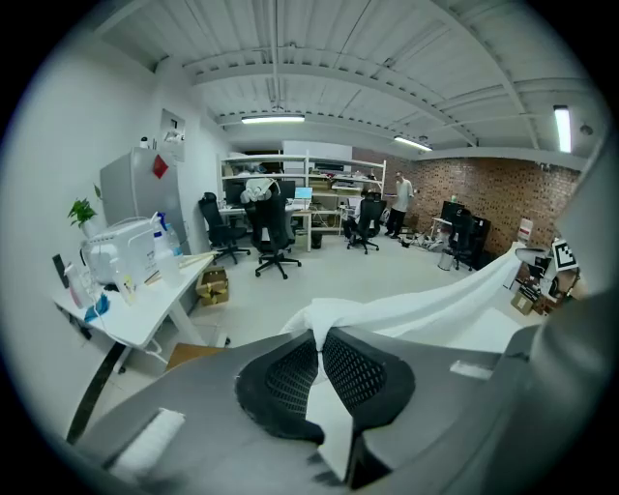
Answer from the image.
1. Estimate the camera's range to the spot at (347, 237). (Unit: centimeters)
303.1 centimeters
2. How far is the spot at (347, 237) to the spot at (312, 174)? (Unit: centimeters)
154.9 centimeters
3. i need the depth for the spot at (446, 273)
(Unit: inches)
78.1 inches
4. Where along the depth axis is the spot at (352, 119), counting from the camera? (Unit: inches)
100.3 inches
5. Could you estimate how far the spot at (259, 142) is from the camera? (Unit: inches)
124.3 inches
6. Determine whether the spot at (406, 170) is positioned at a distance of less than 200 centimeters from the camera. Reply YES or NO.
NO
